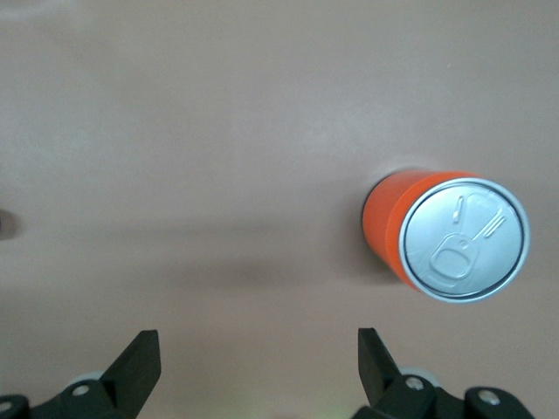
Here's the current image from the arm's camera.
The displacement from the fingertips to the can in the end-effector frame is 23.1 cm to the right, 0.2 cm up and 27.2 cm forward.
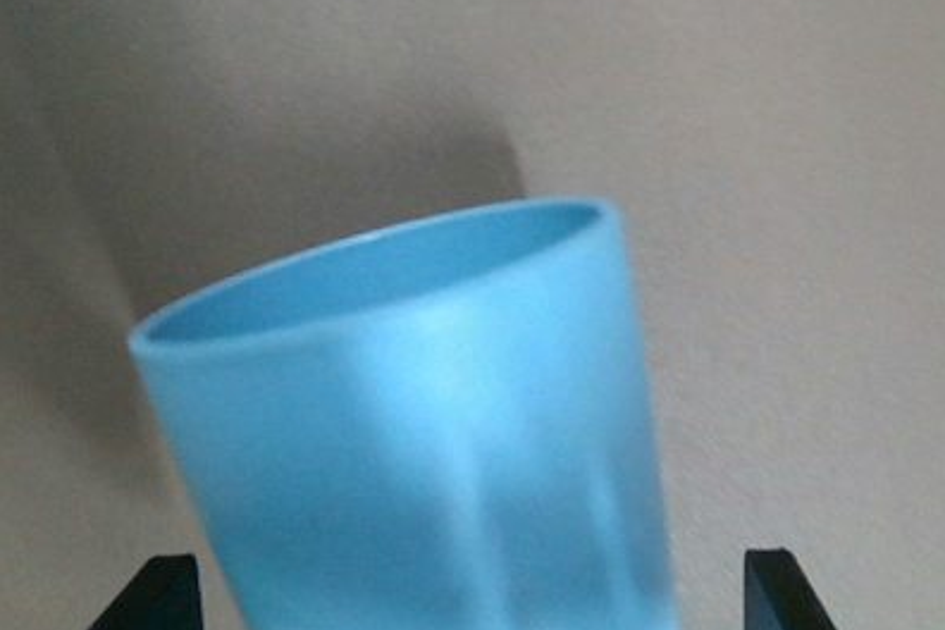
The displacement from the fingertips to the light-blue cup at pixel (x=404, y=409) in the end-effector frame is 0.6 cm to the left, 4.3 cm up and 4.5 cm back.
